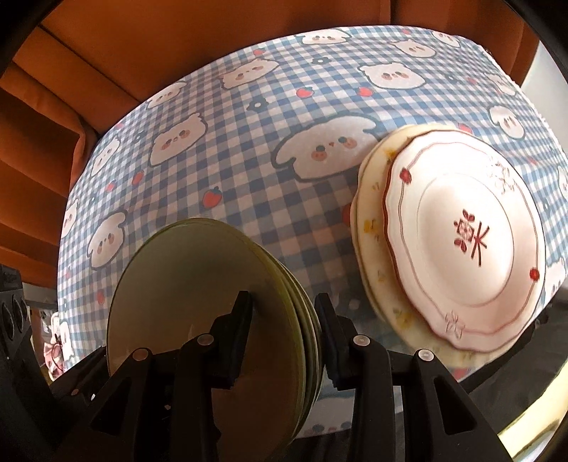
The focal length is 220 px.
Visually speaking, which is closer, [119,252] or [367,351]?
[367,351]

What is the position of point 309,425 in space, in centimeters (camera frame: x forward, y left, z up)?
(14.4, -2.4, -16.2)

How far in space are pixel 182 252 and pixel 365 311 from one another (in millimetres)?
142

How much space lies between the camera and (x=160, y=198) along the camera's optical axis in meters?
0.24

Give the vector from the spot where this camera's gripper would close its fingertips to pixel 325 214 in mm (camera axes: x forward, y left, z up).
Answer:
(61, -37, 62)

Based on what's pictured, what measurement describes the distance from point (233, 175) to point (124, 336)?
0.607ft

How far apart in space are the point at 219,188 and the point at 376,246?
0.549ft

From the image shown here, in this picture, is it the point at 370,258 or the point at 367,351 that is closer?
the point at 367,351

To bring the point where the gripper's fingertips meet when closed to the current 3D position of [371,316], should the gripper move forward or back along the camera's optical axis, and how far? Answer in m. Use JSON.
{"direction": "forward", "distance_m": 0.031}

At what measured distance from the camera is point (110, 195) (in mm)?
275

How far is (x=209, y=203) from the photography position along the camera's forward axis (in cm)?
22.0

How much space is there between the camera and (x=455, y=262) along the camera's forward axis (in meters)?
0.13

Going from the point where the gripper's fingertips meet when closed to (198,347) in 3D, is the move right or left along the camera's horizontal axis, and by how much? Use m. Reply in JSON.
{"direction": "left", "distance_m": 0.032}

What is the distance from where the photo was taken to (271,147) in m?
0.22

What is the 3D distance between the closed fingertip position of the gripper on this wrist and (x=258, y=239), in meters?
0.08

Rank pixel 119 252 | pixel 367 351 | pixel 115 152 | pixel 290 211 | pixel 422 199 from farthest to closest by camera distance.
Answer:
pixel 115 152
pixel 119 252
pixel 290 211
pixel 422 199
pixel 367 351

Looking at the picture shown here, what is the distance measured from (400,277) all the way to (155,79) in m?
0.54

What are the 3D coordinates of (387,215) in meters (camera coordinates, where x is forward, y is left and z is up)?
(0.126, -0.066, 0.018)

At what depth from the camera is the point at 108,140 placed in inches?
13.47

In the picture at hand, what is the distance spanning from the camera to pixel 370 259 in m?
0.13

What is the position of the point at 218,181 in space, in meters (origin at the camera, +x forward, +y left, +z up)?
(0.225, 0.069, 0.068)

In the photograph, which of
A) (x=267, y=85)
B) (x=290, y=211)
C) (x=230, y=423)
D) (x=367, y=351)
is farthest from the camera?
(x=267, y=85)

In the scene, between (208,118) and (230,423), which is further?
(208,118)

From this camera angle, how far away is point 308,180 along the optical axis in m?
0.20

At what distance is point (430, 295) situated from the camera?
0.11m

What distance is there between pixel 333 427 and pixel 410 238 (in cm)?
17.1

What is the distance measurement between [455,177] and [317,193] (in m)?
0.13
